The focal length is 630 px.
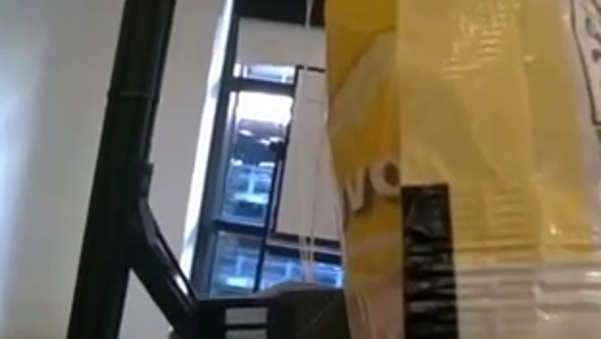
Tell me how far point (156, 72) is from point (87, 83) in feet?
9.621

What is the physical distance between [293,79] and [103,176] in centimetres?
271.5

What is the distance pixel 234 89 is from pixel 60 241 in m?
1.135

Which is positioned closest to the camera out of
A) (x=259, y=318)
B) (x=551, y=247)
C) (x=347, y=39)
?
(x=551, y=247)

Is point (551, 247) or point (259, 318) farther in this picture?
point (259, 318)

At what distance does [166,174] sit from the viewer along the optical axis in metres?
3.286

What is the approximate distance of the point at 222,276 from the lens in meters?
3.376

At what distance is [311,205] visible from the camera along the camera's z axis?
318.2cm

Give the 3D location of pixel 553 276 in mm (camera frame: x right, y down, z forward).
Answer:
(26, 11, 61)

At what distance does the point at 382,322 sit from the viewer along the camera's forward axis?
68 mm

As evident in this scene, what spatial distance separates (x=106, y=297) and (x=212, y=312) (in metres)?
0.368

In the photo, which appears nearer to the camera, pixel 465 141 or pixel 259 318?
pixel 465 141

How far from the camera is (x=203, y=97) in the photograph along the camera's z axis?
3244 mm

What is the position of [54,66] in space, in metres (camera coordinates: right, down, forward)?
(-1.125, -0.481, 3.210)

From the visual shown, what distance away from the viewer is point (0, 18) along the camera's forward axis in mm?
2958

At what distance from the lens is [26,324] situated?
3.248m

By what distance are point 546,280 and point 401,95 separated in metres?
0.026

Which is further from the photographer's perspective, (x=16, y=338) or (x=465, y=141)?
(x=16, y=338)

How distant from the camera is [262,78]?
334.7 cm

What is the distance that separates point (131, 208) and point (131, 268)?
0.054 m

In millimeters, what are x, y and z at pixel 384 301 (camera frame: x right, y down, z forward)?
(9, 15, 68)

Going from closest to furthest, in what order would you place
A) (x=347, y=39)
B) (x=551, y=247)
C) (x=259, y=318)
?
1. (x=551, y=247)
2. (x=347, y=39)
3. (x=259, y=318)

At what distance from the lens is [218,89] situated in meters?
3.408
